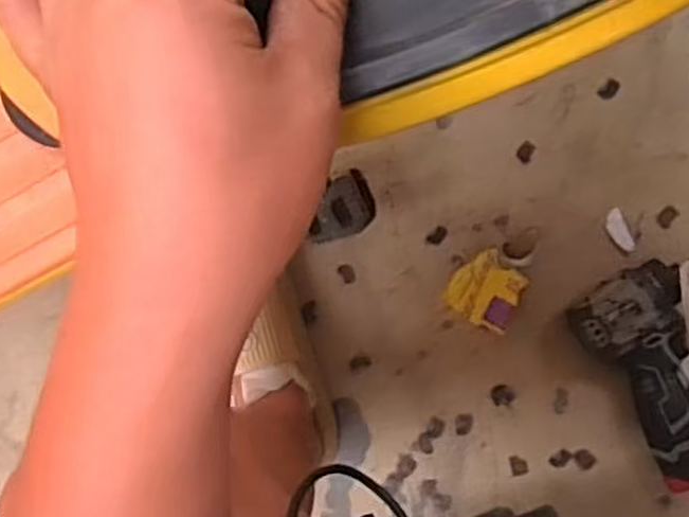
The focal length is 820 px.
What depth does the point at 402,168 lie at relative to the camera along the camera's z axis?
0.844m

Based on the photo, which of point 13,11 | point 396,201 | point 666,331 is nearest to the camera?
point 13,11

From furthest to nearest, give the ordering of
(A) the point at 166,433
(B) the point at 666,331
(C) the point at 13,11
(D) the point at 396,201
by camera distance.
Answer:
(D) the point at 396,201 → (B) the point at 666,331 → (C) the point at 13,11 → (A) the point at 166,433

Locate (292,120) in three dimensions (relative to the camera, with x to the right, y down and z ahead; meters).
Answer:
(-0.014, -0.037, 0.219)

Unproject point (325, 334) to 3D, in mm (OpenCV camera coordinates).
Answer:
(-20, 80, 867)

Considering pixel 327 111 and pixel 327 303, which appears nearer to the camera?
pixel 327 111

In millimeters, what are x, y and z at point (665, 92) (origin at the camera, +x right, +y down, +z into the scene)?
(316, -163, 808)

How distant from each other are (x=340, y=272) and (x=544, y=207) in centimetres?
22.3

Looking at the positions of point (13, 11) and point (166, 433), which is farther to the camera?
point (13, 11)

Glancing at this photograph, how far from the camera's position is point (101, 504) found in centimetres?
22.6

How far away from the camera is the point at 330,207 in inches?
28.87

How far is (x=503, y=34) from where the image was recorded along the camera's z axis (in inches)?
9.61

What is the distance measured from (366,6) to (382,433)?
64.9 centimetres

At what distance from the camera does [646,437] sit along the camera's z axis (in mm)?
788

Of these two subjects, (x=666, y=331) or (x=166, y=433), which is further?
(x=666, y=331)

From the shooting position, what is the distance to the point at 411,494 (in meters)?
0.849

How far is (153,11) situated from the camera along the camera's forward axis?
204 millimetres

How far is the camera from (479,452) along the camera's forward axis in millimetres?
845

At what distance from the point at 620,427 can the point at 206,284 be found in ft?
2.308

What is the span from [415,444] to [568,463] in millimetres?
156

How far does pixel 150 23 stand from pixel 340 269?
2.190ft

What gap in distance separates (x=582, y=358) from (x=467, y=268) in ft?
0.480

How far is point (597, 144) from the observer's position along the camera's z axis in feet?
2.752
